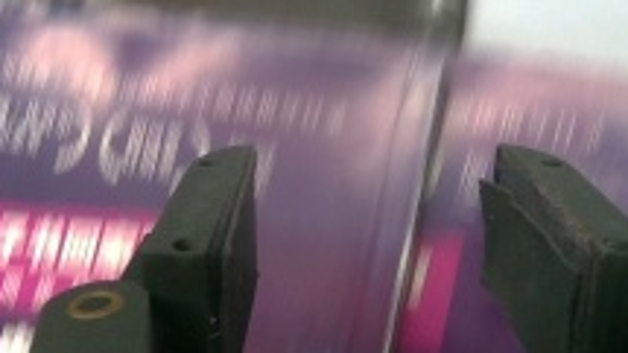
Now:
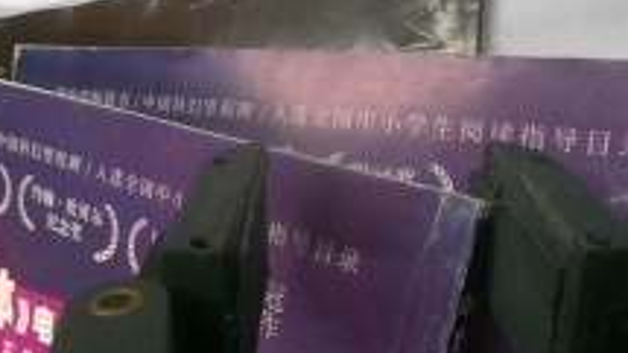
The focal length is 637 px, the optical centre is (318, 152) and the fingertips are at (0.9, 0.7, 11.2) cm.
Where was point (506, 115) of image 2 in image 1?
[488, 102]
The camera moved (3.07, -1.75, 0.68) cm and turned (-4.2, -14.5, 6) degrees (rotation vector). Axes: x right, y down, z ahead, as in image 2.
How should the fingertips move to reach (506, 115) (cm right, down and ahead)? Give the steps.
Same point in image 1: (488, 102)
Lens distortion: small
With the camera's turn undone = (488, 102) rotated by (4.2, 14.5, -6) degrees = (670, 18)
Disparity in x = 670 - 506 = 164 px
Pixels from centre = 670 - 318 = 352 px
Depth = (focal length * move right - pixels from centre * move ahead) / disparity = (637 * 3.07 - 352 * 0.68) / 164 = (1955.59 - 239.36) / 164 = 1716.23 / 164 = 10.5 cm
Right of the camera = (x - centre x) * depth / focal length = (506 - 318) * 10.5 / 637 = 3.1 cm
Down from the camera = (y - centre y) * depth / focal length = (115 - 152) * 10.5 / 637 = -0.6 cm
From the fingertips = (right, down, depth) - fingertips = (3.1, -0.6, 10.5) - (0.9, 0.7, 11.2) = (2.2, -1.3, -0.7) cm
If I closed now, would that point be between the fingertips? maybe
